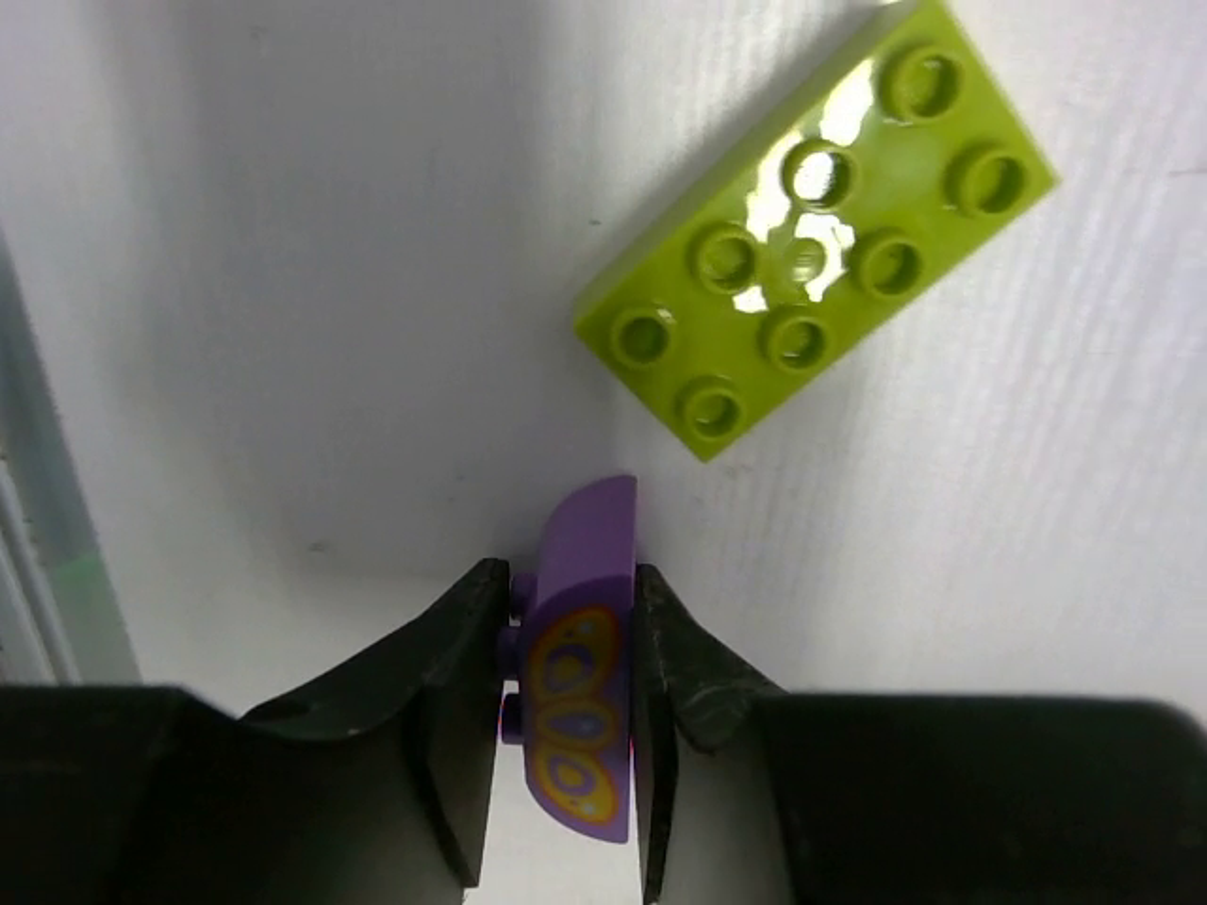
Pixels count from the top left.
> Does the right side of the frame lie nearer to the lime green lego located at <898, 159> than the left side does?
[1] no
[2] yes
[2]
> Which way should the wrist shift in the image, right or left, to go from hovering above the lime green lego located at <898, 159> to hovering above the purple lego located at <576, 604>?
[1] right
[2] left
[2]
